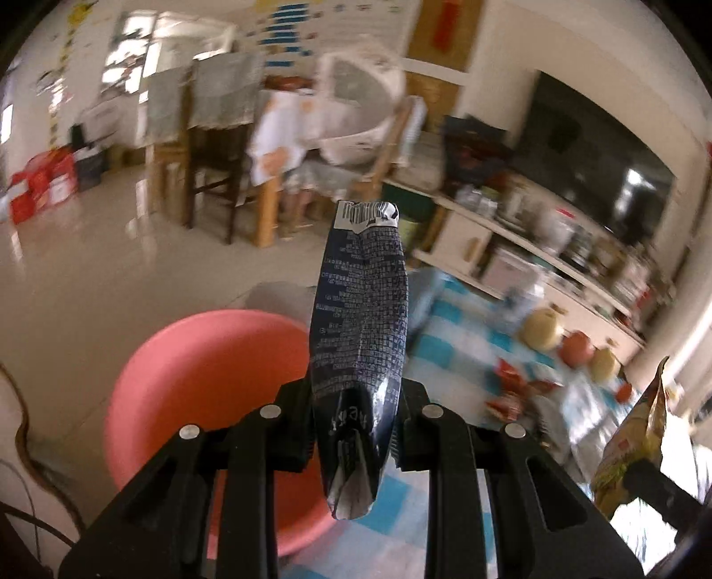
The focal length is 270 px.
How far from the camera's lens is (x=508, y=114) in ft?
3.784

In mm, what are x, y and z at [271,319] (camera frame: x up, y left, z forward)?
(-28, 79, 260)

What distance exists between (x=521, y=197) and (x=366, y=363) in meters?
1.525

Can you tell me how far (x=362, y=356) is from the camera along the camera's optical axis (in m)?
0.083

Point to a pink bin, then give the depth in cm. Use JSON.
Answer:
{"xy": [200, 401], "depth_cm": 23.9}

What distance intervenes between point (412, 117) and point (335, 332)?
1320mm

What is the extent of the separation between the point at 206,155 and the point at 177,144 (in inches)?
10.28

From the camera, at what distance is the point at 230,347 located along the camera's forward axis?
261 mm

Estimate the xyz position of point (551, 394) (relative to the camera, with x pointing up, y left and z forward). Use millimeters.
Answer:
(-133, -254, 261)

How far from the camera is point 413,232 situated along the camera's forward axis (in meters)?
1.528

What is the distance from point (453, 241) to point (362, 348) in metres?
1.430

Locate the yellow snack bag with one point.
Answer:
[636, 444]

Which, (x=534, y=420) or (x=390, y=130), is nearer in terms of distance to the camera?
(x=534, y=420)

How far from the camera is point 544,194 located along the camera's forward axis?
1260 mm

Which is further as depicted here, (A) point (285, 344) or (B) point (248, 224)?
(B) point (248, 224)

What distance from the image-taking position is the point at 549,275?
1.243 m

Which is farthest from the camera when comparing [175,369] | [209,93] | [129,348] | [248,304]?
[209,93]

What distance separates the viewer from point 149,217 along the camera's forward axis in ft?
4.426

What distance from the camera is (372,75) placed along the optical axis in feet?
2.868

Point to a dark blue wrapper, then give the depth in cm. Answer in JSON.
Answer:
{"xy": [359, 339], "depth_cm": 8.7}

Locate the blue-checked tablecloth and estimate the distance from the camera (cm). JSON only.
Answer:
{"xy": [444, 352], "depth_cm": 36.6}
